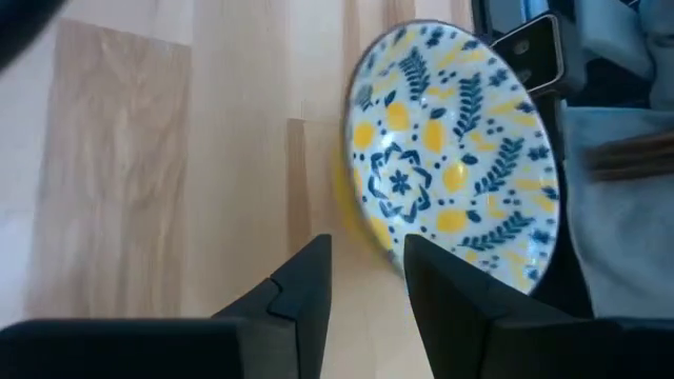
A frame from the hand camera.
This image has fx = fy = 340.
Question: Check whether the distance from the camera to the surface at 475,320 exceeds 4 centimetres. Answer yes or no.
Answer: yes

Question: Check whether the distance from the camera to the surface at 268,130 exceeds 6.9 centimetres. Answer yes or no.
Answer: yes

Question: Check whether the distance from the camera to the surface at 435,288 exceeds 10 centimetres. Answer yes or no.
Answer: no

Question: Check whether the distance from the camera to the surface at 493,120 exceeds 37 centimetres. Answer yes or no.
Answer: no

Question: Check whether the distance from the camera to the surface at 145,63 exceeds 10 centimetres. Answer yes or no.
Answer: yes

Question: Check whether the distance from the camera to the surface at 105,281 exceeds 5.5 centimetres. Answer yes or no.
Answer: yes

